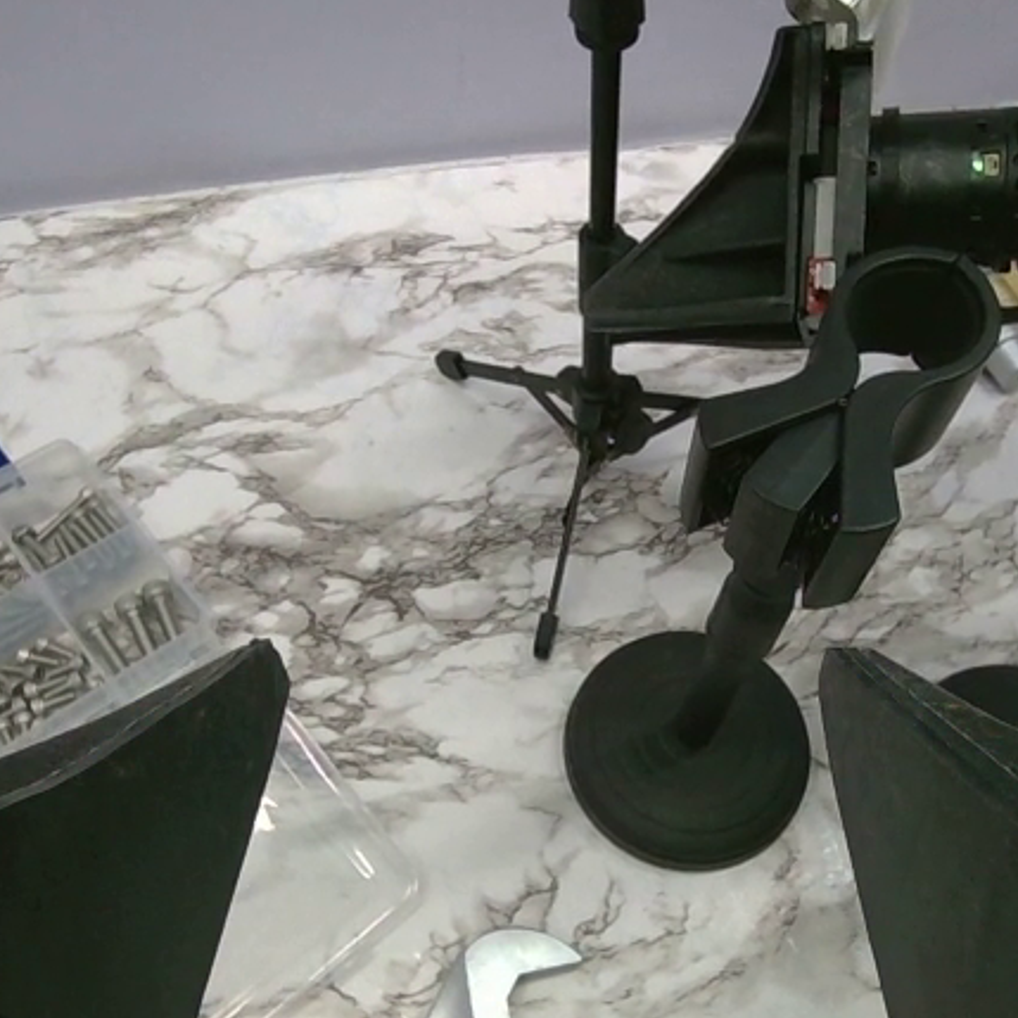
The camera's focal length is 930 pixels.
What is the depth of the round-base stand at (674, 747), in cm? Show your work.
Physical size ≈ 10.6 cm
Edges: (576, 702), (797, 805)
Size in the image = √((797 - 576)² + (805 - 702)²) = 244 px
Depth = focal length · physical size / size in the image = 930 · 10.6 / 244 = 40.4 cm
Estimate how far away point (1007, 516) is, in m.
0.510
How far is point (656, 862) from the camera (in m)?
0.387
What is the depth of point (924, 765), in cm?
10.4
